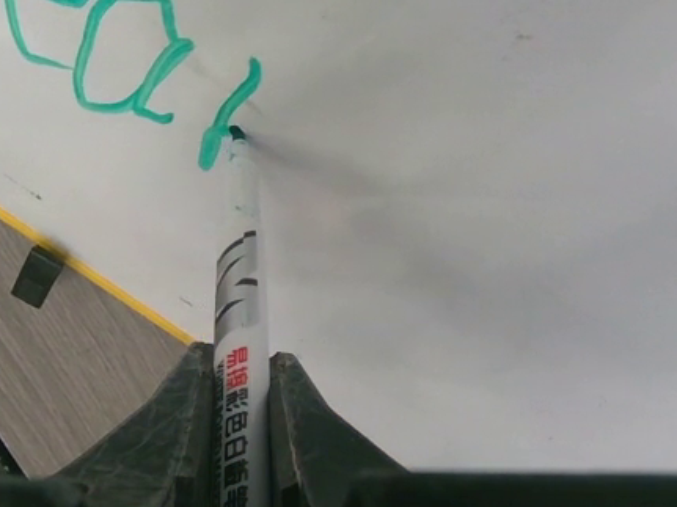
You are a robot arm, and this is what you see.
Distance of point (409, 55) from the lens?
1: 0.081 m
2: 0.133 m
2
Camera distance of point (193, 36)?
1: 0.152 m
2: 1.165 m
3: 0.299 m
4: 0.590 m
1
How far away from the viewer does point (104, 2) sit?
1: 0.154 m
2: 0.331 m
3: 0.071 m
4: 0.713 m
1
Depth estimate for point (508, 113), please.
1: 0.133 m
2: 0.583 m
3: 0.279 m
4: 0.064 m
1
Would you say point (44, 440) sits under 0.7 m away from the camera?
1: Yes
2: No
1
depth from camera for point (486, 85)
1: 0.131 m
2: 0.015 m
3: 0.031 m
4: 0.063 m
1
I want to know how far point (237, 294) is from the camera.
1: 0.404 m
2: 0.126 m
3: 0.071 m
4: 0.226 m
2
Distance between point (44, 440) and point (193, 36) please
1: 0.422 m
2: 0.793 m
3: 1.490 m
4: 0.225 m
4
